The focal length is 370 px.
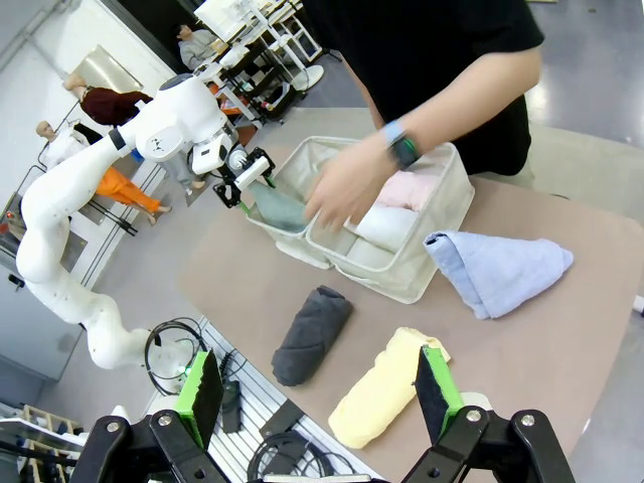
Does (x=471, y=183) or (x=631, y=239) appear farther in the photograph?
(x=471, y=183)

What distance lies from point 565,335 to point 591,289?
3.44 inches

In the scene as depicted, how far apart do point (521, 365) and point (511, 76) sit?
1.454ft

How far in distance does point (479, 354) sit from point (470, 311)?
80mm

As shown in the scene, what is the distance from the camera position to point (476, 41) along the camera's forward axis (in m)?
0.47

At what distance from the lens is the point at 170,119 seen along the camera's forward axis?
1.734ft

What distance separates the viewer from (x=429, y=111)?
0.47 m

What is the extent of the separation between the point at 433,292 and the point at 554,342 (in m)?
0.26

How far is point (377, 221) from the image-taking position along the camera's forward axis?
0.75 meters

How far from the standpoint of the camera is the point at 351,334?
0.77 meters

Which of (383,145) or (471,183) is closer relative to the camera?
(383,145)

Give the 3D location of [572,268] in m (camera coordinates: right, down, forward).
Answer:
(0.425, 0.025, 0.507)

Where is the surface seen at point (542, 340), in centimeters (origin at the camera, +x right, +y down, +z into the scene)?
(36.0, 13.9, 49.7)

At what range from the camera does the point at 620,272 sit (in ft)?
1.44

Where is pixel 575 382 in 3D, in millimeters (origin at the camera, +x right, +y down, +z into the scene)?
(386, 193, 427)

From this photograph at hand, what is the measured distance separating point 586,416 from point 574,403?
30 millimetres

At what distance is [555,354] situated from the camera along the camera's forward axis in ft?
1.54

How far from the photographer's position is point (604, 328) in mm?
428

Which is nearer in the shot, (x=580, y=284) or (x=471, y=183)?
(x=580, y=284)

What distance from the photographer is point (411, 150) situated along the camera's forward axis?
0.48 meters
